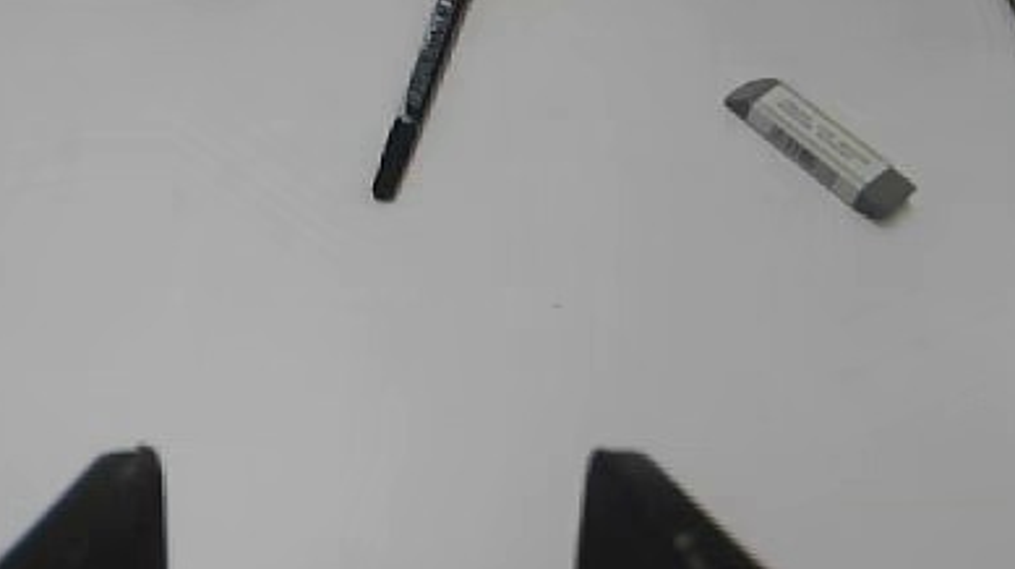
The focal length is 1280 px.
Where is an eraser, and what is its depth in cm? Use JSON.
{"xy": [820, 147], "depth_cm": 41.6}
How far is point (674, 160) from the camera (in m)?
0.425
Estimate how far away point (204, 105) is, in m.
0.443
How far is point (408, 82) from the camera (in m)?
0.446
